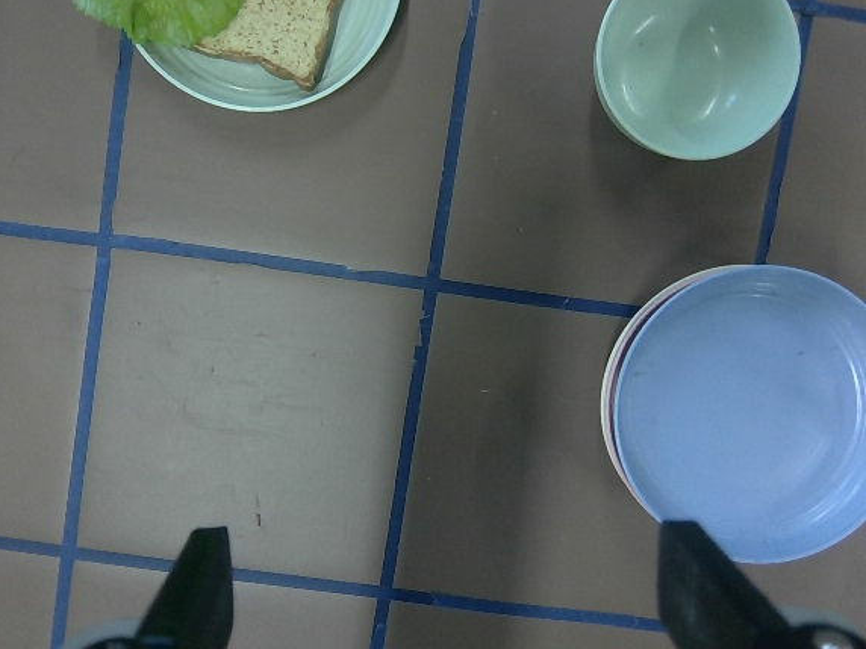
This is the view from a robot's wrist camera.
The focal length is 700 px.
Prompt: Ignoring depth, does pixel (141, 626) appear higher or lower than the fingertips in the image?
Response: Pixel (141, 626) is lower in the image.

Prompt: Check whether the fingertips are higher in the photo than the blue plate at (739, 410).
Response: No.

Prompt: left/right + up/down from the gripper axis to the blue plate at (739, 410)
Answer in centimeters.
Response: The gripper should go 25.4 centimeters to the right and 7.3 centimeters down.

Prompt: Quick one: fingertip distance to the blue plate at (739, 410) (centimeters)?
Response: My estimate: 44.7 centimeters.

